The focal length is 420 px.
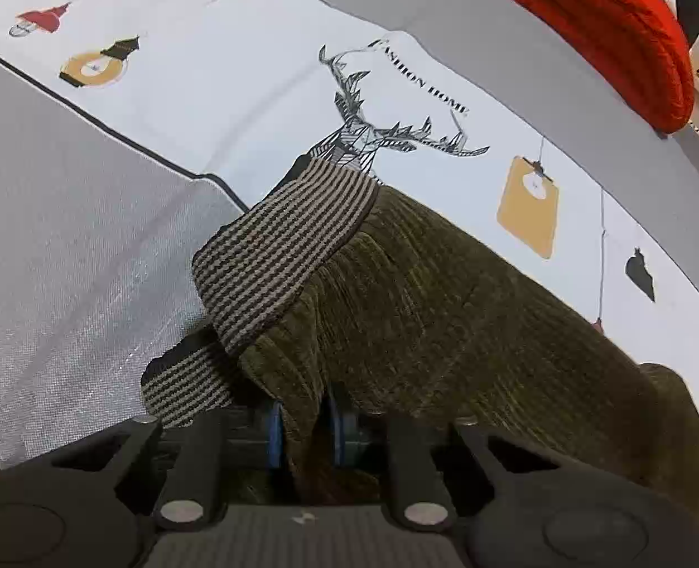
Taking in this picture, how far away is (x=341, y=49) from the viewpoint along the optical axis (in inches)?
15.00

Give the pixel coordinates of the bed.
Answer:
(39,252)

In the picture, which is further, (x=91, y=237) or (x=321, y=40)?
(x=321, y=40)

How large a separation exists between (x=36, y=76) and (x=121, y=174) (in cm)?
15.8

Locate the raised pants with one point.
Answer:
[430,298]

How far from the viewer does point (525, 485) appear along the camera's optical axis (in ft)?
0.223

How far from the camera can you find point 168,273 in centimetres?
21.6

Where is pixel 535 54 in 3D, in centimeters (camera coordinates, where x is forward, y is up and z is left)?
(59.1, 38.7, -32.5)

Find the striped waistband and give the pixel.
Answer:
[285,248]

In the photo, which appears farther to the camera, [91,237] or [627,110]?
[627,110]

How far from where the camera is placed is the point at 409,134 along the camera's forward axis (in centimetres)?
34.9

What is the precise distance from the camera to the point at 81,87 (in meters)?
0.258

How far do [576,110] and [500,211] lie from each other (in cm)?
35.6

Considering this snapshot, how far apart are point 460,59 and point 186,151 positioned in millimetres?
378

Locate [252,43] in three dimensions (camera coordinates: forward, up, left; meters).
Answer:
(0.342, 0.226, 0.085)

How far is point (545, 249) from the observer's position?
0.346 m

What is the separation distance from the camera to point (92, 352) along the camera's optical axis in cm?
18.2

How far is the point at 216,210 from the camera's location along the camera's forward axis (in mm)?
245

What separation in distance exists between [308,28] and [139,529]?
45.4 centimetres

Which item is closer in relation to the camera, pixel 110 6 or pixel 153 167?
pixel 153 167
